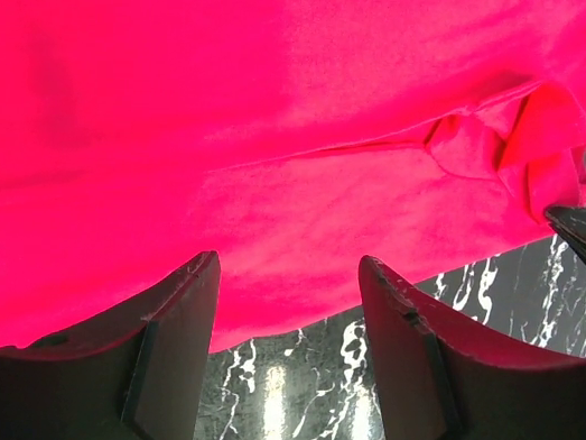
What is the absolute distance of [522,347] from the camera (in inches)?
2.92

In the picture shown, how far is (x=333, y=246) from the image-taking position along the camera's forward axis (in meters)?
0.293

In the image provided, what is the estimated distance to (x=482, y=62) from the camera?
0.311m

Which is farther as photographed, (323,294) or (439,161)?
(439,161)

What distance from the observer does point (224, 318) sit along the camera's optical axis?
25.8cm

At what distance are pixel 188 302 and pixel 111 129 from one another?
0.408ft

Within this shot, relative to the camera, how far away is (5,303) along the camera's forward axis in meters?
0.197

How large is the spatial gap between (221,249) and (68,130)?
100 millimetres

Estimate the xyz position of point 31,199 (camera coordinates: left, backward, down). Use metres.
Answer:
(0.115, -0.191, -0.009)

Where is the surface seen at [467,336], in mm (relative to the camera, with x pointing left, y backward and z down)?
(-32, -80, 21)

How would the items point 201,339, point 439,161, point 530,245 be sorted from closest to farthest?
point 201,339
point 439,161
point 530,245

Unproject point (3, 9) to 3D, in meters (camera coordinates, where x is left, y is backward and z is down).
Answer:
(0.112, -0.165, -0.081)

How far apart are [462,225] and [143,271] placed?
0.850ft

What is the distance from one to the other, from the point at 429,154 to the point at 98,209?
0.732 feet

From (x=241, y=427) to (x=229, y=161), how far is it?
0.186 m

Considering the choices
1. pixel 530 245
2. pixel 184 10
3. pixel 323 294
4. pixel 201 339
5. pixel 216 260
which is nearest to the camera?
pixel 201 339

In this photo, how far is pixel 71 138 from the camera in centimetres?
19.2

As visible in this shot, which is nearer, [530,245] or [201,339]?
[201,339]

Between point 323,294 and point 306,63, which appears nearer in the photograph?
point 306,63

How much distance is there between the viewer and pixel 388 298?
4.22 inches

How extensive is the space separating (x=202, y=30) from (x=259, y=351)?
0.199 metres

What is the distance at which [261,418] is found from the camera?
0.310 m

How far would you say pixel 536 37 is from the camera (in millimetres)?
332
